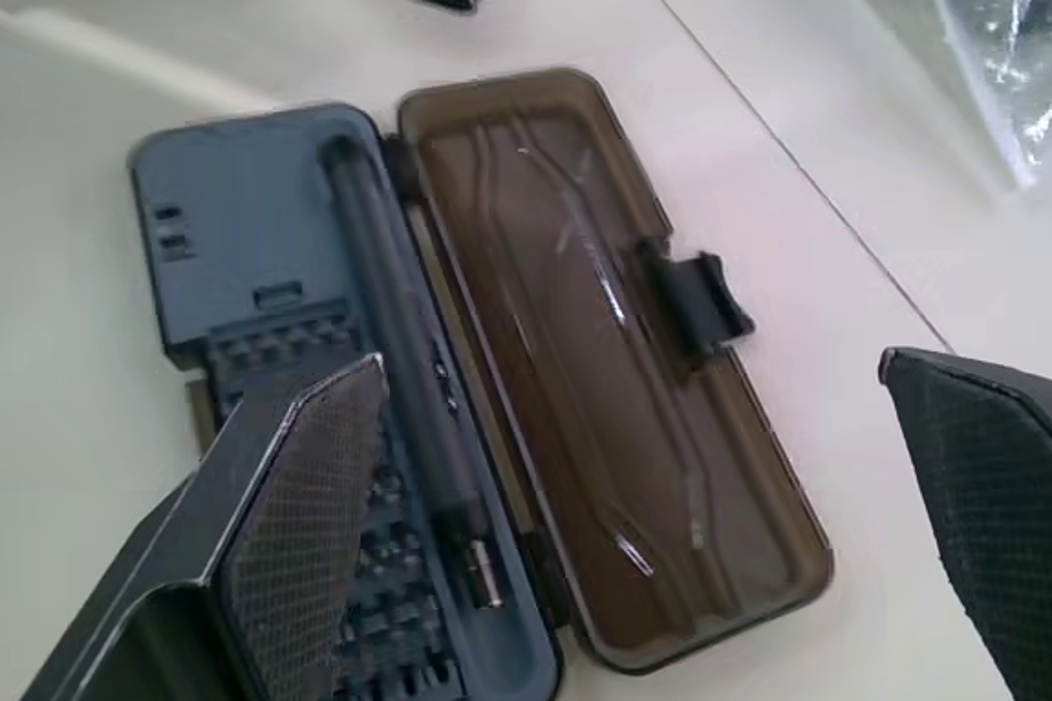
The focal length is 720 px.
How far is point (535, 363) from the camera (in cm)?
24.3
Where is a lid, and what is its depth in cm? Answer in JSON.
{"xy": [643, 452], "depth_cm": 23.6}
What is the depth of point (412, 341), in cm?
22.7
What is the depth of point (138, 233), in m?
0.249
